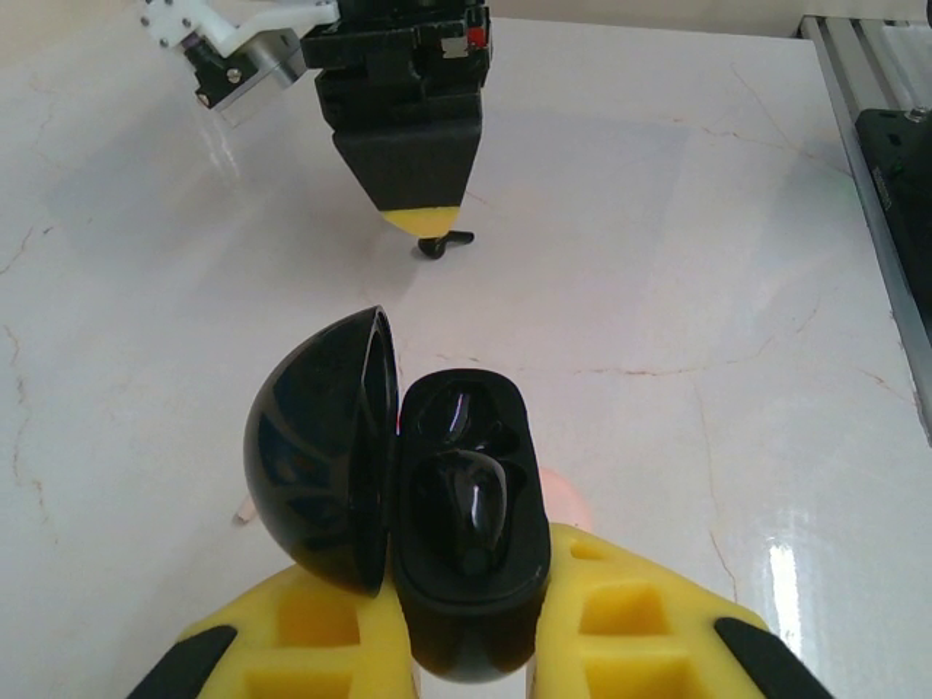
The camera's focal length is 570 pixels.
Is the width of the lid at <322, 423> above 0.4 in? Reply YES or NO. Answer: YES.
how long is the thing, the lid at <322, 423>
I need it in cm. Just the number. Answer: 3.4
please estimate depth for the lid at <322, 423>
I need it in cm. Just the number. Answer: 7.3
